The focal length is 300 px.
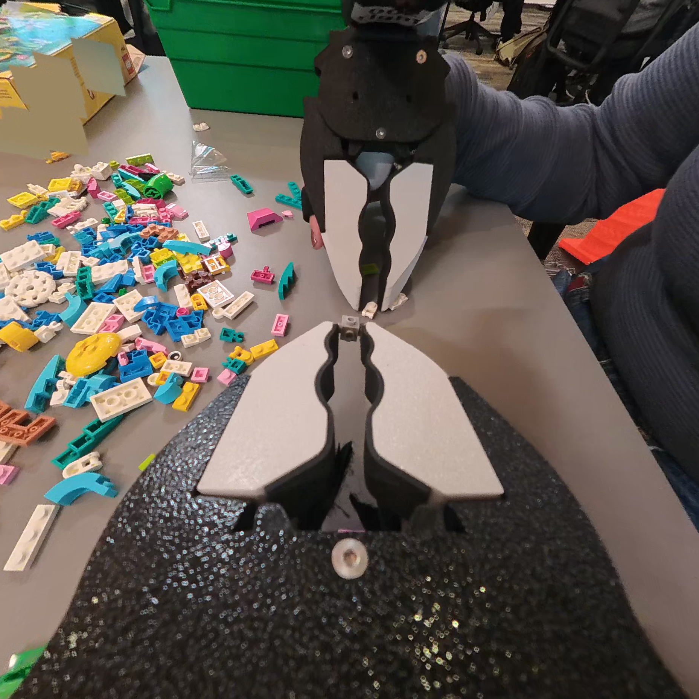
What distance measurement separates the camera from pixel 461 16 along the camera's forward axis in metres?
3.537

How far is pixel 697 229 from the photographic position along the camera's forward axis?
7.95 inches

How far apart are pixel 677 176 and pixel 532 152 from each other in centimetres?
10.2

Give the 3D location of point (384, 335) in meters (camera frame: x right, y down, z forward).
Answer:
(0.013, -0.006, 0.116)

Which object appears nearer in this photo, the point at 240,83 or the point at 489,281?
the point at 489,281

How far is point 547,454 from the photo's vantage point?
166 millimetres

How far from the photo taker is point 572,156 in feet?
0.899

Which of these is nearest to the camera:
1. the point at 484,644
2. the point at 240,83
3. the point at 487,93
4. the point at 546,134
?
the point at 484,644

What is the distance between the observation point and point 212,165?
315 mm

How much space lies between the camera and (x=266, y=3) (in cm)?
31.1

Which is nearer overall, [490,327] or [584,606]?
[584,606]

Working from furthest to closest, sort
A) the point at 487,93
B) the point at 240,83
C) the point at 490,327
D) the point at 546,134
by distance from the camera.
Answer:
1. the point at 240,83
2. the point at 546,134
3. the point at 487,93
4. the point at 490,327

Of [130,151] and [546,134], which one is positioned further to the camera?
[130,151]

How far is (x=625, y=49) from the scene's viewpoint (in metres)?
1.550

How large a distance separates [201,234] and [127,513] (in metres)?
0.244

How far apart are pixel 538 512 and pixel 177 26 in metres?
0.527

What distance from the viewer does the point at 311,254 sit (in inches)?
9.82

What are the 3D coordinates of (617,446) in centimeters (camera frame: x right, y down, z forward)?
(14.9, 5.4, 17.0)

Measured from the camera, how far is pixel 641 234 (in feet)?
0.938

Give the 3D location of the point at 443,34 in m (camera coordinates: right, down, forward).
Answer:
(1.015, -3.397, 3.259)

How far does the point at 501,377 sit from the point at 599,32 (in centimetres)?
239.0

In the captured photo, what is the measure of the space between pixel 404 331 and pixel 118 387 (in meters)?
0.173

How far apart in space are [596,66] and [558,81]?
2.292 feet
